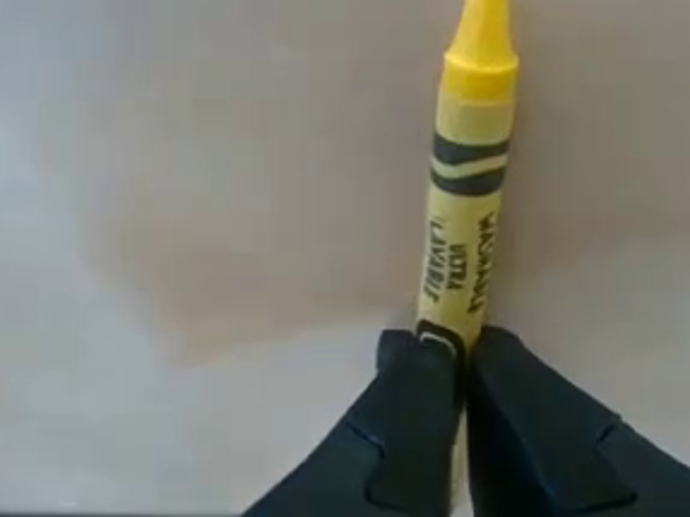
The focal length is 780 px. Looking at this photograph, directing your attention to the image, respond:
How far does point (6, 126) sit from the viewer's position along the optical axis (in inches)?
4.00

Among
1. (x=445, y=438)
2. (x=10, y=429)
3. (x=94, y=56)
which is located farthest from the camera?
(x=10, y=429)

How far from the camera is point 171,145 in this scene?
0.10 metres

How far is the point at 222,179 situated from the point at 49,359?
4.9cm

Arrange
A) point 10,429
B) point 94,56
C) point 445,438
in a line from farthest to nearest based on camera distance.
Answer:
1. point 10,429
2. point 94,56
3. point 445,438

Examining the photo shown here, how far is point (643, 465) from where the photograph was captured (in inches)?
2.56

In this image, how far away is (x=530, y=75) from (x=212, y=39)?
1.43 inches

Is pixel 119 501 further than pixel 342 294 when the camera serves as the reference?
Yes

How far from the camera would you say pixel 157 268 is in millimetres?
112

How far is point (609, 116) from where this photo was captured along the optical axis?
0.09 meters

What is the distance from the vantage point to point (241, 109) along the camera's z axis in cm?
9.4

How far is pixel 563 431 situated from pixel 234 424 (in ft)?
0.23

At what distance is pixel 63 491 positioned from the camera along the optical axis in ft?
0.49

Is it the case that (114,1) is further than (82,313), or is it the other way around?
(82,313)

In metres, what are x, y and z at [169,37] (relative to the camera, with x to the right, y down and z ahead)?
(-0.020, -0.026, 0.090)

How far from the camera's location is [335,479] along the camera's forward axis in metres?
0.06

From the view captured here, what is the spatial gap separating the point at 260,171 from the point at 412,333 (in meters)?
0.03

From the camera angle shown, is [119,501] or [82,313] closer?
[82,313]

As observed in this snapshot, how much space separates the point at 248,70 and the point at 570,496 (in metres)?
0.06

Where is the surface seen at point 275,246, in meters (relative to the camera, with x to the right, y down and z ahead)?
(-0.009, -0.002, 0.106)

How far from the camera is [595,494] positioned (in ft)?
0.20

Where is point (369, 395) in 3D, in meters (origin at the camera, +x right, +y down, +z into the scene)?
(0.003, 0.014, 0.081)

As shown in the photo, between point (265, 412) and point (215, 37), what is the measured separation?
63 millimetres
